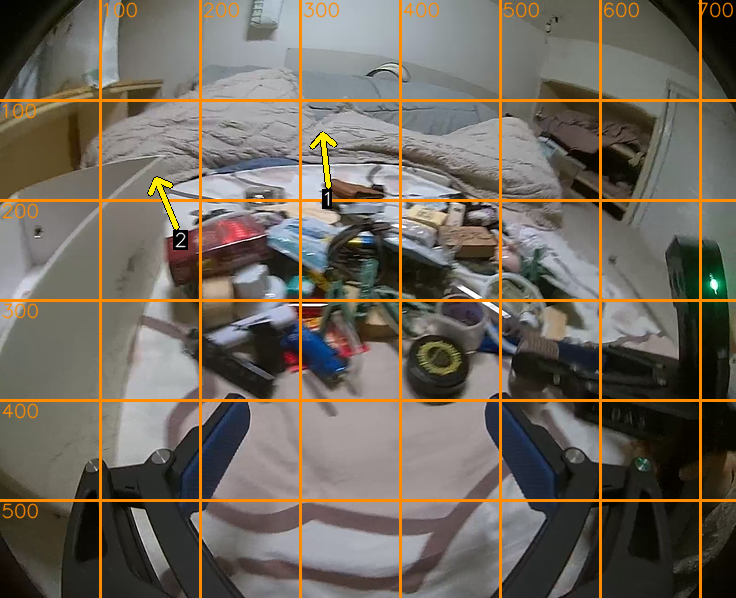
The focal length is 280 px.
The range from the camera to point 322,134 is five hundred seventy-one millimetres.
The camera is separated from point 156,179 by one hundred ninety-five millimetres.
